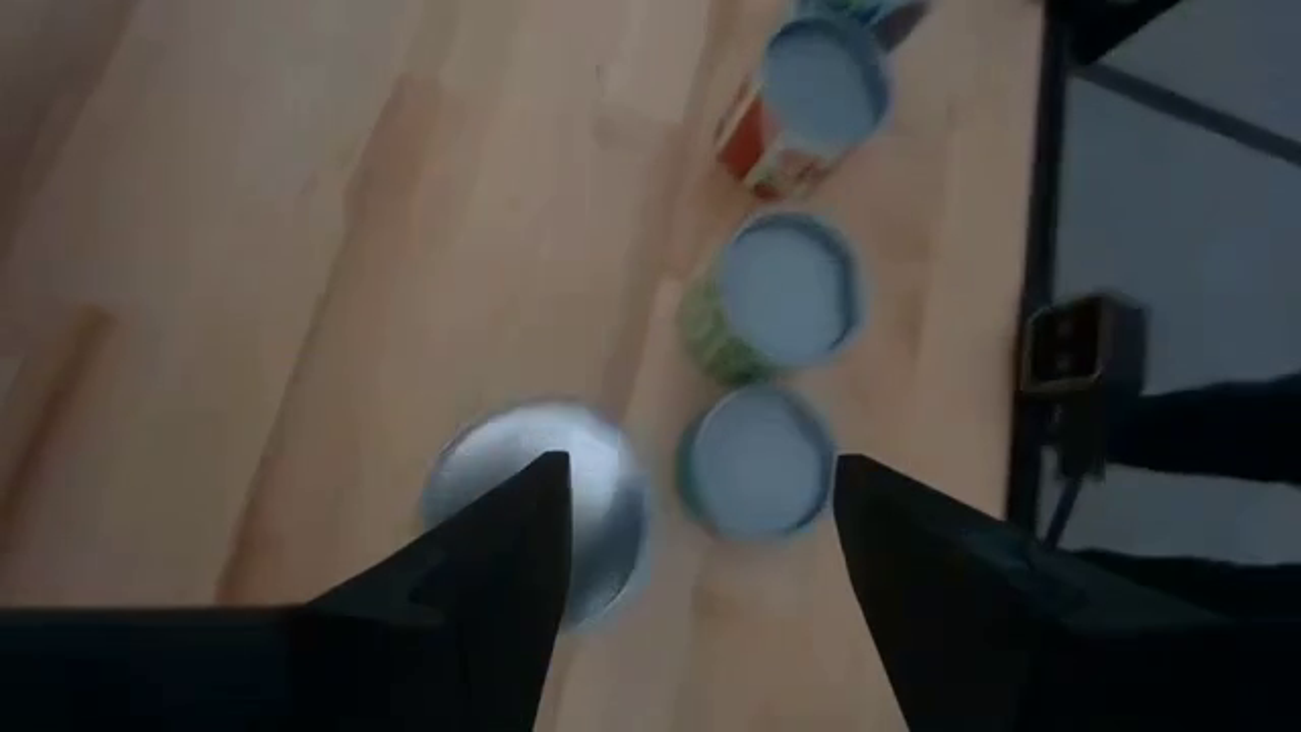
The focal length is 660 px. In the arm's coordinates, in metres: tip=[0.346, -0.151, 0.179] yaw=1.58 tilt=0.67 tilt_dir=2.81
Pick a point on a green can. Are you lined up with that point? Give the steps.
Green can: at (769, 314)
Where the gripper would land, going straight down: (616, 516)
Offset right in the image ≈ 0.070 m
Offset up in the image ≈ 0.083 m
Image right, in the arm's axes = (cos(yaw), sin(yaw)) = (cos(1.58), sin(1.58)) = (-0.009, 1.000)
Image up, in the arm's axes = (-sin(yaw), cos(yaw)) = (-1.000, -0.009)
Move = offset right × image right + offset up × image up = 0.070 × (-0.009, 1.000) + 0.083 × (-1.000, -0.009) = (-0.084, 0.069) m
Target = tip + move = (0.346, -0.151) + (-0.084, 0.069) = (0.262, -0.082) m
Distance to move = √((-0.084)² + 0.069²) = 0.109 m
Lined up (within 0.02 m)? 0.109 ≥ 0.02, so no
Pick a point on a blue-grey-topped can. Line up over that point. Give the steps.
Blue-grey-topped can: at (757, 450)
Where the gripper would land, going straight down: (616, 516)
Offset right in the image ≈ 0.073 m
Offset up in the image ≈ 0.032 m
Image right, in the arm's axes = (cos(yaw), sin(yaw)) = (cos(1.58), sin(1.58)) = (-0.009, 1.000)
Image up, in the arm's axes = (-sin(yaw), cos(yaw)) = (-1.000, -0.009)
Move = offset right × image right + offset up × image up = 0.073 × (-0.009, 1.000) + 0.032 × (-1.000, -0.009) = (-0.033, 0.073) m
Target = tip + move = (0.346, -0.151) + (-0.033, 0.073) = (0.313, -0.078) m
Distance to move = √((-0.033)² + 0.073²) = 0.080 m
Lined up to begin with (within 0.02 m)? 0.080 ≥ 0.02, so no
